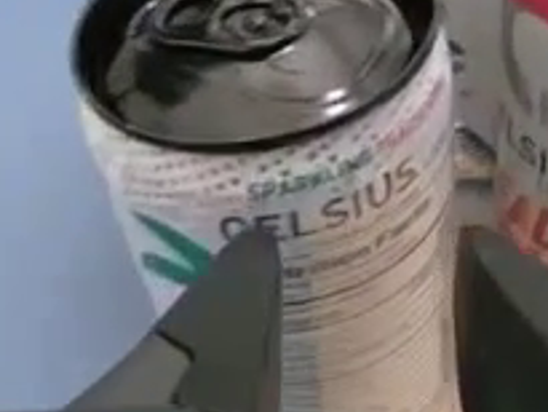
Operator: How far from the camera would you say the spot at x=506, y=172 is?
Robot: 194 mm
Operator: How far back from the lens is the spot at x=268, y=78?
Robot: 128 mm
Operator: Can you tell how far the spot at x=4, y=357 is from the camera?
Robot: 337 mm
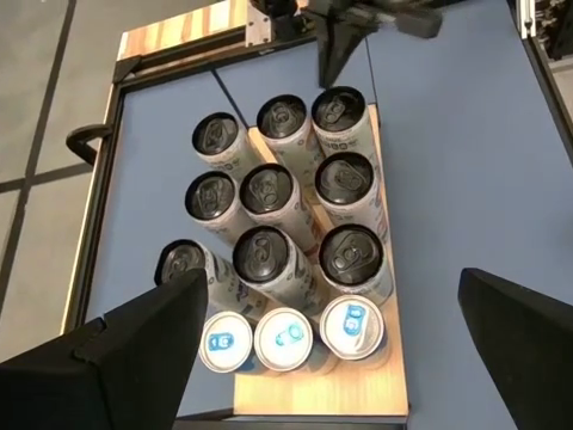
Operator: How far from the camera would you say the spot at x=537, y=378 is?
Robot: 75 mm
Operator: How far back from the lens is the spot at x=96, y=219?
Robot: 679 mm
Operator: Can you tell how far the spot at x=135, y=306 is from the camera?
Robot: 80 mm
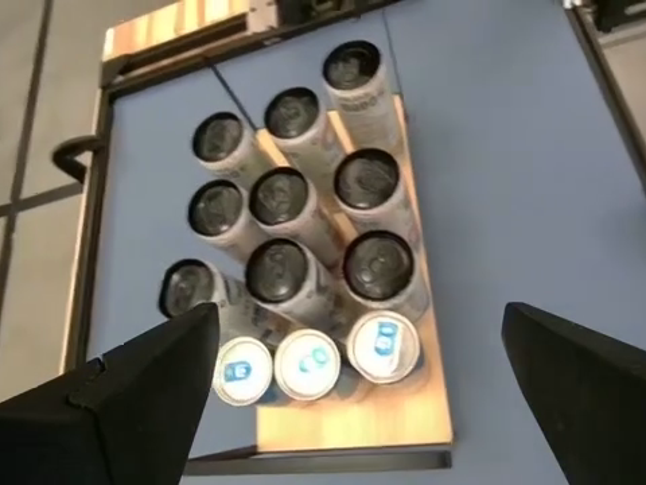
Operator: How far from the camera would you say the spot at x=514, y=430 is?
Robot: 424 mm
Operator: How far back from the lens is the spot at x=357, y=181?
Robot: 344 mm
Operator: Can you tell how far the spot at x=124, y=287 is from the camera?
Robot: 627 mm
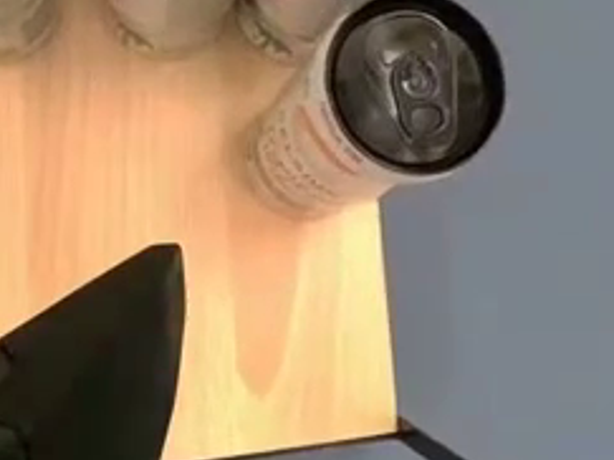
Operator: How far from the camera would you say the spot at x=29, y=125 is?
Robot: 365 mm
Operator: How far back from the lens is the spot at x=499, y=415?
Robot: 440 mm
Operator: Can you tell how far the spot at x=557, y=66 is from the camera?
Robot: 477 mm
